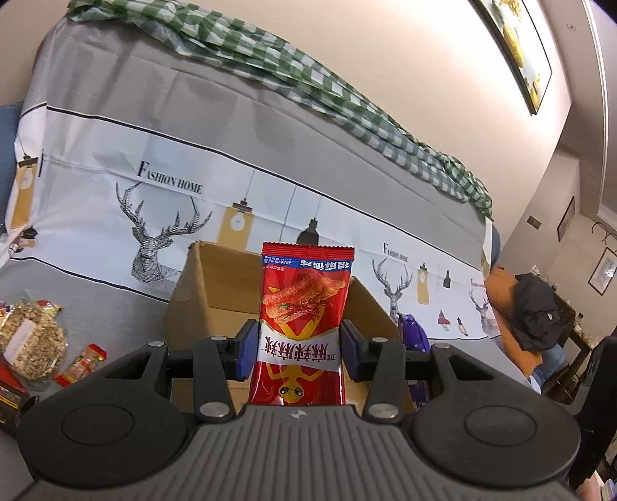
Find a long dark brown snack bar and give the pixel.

not in frame

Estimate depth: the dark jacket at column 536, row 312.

about 37.0 inches

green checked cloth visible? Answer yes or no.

yes

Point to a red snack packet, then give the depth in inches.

column 305, row 305, 6.1 inches

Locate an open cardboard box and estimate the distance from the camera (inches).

column 201, row 293, 9.9 inches

